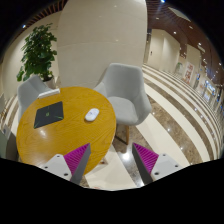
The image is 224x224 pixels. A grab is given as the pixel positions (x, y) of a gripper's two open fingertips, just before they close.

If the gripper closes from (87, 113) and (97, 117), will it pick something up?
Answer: Yes

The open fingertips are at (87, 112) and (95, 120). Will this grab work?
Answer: Yes

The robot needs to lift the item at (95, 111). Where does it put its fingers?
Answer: [[86, 113], [99, 117]]

